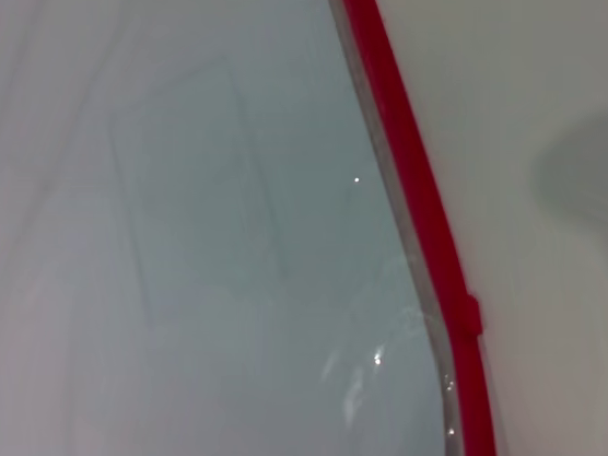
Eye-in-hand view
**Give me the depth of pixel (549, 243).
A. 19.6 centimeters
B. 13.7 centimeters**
A. 19.6 centimeters

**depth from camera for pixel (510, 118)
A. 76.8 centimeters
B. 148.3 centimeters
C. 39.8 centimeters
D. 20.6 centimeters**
D. 20.6 centimeters

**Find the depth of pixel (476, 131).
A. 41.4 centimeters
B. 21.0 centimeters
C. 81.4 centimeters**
B. 21.0 centimeters

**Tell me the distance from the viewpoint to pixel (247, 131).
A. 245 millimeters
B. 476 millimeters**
A. 245 millimeters

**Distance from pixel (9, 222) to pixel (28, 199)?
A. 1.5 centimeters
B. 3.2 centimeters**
A. 1.5 centimeters

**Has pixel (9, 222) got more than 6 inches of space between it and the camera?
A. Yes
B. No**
A. Yes

